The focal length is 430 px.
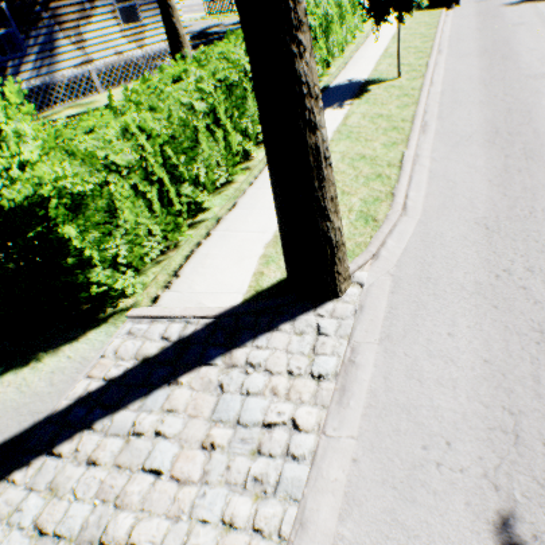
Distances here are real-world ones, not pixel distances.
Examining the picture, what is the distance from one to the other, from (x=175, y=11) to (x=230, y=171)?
437 inches

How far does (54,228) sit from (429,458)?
560 centimetres

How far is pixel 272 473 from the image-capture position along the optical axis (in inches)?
160

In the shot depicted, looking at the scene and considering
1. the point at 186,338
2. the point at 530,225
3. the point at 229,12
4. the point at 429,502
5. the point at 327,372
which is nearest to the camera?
the point at 429,502

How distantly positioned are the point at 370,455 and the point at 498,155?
24.0 feet

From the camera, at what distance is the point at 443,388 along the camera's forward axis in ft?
14.5

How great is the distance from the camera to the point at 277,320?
5.81 metres

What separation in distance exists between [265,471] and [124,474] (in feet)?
4.77

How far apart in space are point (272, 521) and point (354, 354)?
208cm

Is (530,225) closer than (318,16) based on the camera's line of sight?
Yes

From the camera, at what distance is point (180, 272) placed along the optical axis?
23.6ft

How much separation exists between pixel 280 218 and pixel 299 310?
1282mm

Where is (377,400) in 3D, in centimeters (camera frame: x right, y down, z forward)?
(115, 139, 447)

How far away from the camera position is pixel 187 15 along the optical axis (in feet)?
134

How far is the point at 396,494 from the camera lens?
3629 mm

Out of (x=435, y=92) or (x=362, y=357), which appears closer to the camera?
(x=362, y=357)

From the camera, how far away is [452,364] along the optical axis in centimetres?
465

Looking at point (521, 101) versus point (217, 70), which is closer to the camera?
point (217, 70)

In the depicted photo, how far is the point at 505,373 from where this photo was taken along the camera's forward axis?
439cm

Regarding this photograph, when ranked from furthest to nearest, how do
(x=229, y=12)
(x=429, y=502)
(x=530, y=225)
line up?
(x=229, y=12) → (x=530, y=225) → (x=429, y=502)

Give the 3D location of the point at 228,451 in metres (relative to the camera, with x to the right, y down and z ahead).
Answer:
(-0.44, 1.85, 4.37)

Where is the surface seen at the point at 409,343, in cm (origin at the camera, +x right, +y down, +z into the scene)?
(168, 88, 503)

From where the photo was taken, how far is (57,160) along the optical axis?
6.20m
